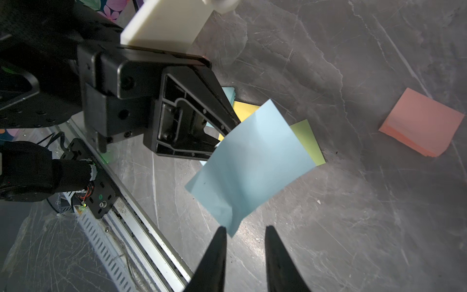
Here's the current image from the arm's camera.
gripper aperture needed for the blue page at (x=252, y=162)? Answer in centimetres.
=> 5.0 cm
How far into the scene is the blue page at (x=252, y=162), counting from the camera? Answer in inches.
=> 4.6 in
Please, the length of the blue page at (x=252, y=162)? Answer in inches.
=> 3.1 in
